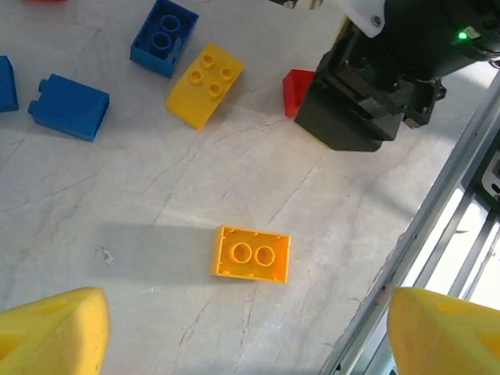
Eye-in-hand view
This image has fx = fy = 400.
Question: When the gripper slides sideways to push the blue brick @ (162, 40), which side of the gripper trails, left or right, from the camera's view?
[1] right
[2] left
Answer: 1

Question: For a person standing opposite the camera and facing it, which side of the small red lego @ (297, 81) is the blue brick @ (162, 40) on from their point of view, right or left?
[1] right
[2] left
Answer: 1

